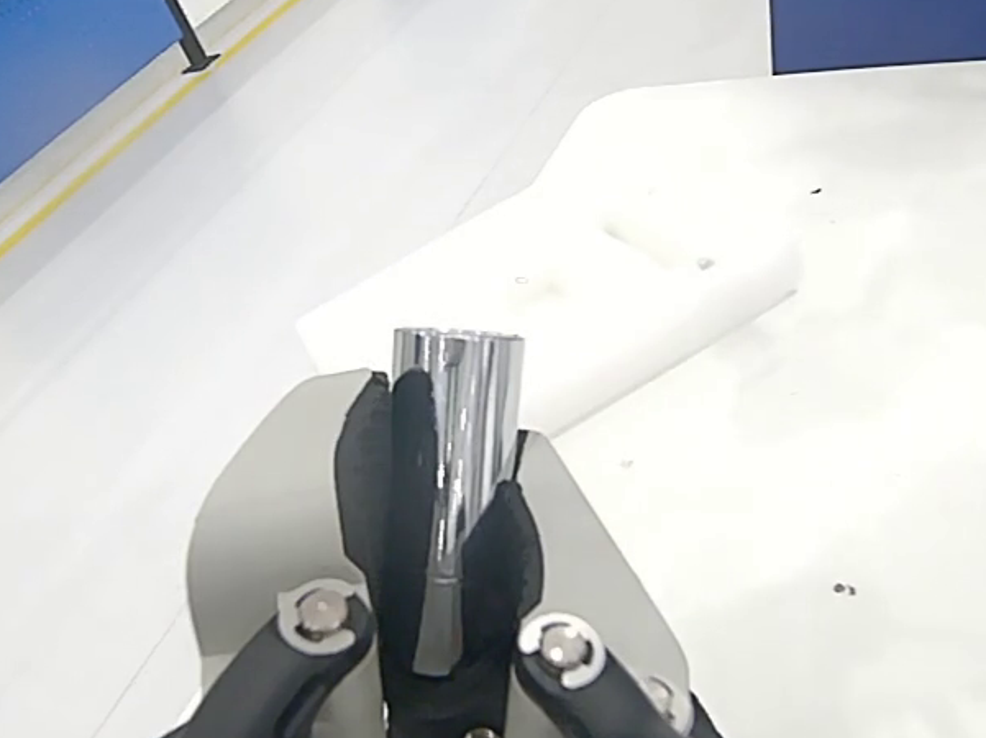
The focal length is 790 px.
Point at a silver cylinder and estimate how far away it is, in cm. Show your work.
Pixel: (471, 371)
Opposite edges: (457, 332), (457, 660)
Size in pixels = 660 − 332 = 328 px
Actual size ≈ 4.5 cm
Distance = focal length × actual size ÷ size in pixels = 790 × 4.5 ÷ 328 = 10.8 cm
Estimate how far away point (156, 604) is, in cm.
137.2
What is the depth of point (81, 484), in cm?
167.4
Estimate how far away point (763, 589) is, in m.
0.38
